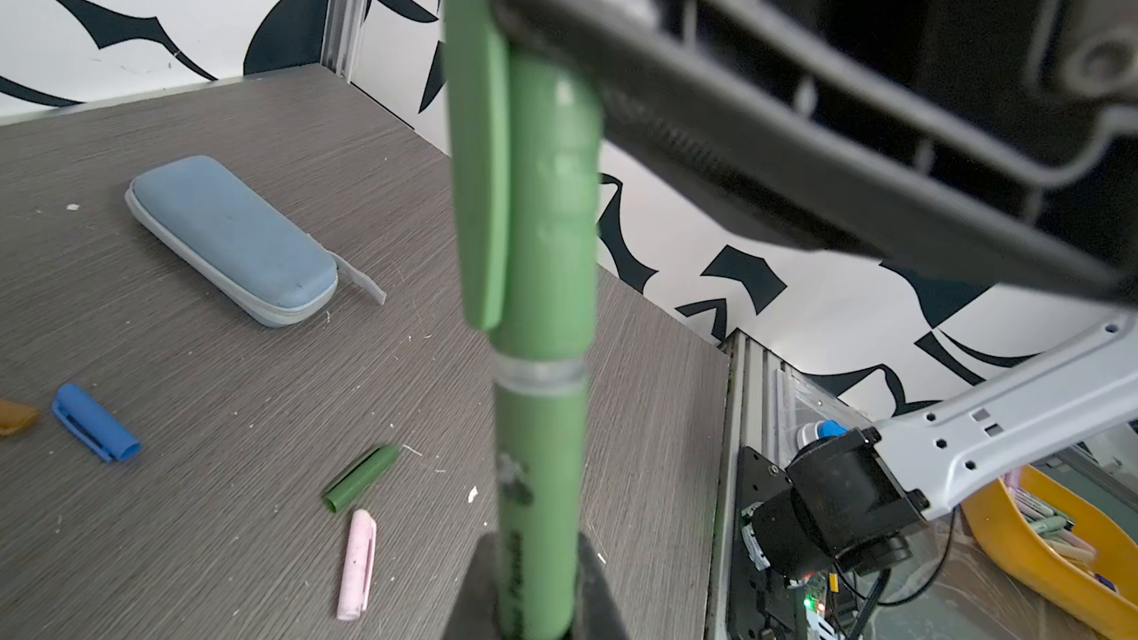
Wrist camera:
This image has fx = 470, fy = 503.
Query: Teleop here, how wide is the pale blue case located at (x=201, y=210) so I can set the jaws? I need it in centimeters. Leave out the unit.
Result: 7.9
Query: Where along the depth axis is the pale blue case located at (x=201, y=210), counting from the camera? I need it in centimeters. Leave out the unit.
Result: 38.0
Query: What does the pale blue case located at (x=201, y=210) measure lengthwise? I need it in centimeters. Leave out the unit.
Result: 17.7
